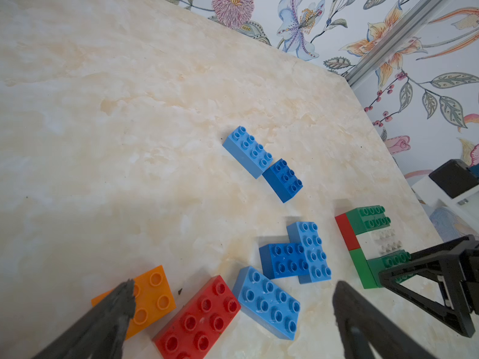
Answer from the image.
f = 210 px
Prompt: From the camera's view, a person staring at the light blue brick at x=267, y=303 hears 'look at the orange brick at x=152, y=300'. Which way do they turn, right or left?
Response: left

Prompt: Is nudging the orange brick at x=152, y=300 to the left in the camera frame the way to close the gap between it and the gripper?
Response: no

